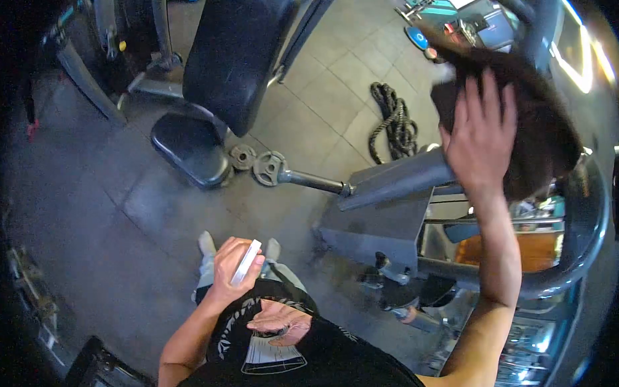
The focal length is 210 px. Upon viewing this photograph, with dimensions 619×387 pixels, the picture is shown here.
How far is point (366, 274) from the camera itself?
1.062 metres

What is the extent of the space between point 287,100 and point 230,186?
80.4cm

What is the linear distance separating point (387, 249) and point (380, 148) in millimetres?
1165

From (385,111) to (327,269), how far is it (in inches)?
58.26

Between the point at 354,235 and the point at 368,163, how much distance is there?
0.780 meters

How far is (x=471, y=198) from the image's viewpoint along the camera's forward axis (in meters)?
0.204

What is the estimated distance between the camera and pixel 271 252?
1267 mm

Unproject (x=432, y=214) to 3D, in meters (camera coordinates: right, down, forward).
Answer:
(1.082, 0.181, 1.572)

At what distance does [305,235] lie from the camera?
142.1 cm

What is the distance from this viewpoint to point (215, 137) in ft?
2.543

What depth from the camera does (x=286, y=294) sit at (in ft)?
1.526

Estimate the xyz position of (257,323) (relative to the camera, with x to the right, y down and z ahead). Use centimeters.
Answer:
(-9.0, 22.1, 29.0)

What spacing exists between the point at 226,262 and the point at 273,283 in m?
0.259

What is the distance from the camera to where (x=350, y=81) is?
1659 mm

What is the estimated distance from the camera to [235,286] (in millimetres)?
311

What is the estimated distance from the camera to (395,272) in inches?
33.16

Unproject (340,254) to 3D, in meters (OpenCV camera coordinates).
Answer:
(0.201, 0.394, 1.288)
